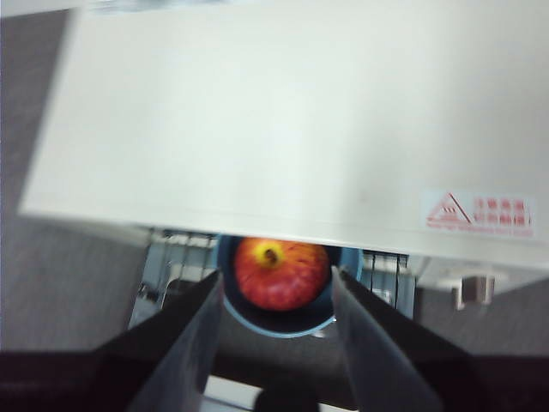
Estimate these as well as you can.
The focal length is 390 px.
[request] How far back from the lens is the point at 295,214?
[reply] approx. 0.228 meters
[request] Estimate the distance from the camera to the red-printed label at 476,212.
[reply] approx. 0.202 meters
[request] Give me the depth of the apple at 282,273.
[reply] approx. 0.281 meters
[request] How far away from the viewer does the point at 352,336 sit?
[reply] approx. 0.110 meters
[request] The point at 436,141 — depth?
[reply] approx. 0.216 meters
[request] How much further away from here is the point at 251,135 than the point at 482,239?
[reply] approx. 0.050 meters
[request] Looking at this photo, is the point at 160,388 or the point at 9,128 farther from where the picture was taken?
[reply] the point at 9,128
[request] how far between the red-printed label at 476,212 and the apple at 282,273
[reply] approx. 0.136 meters
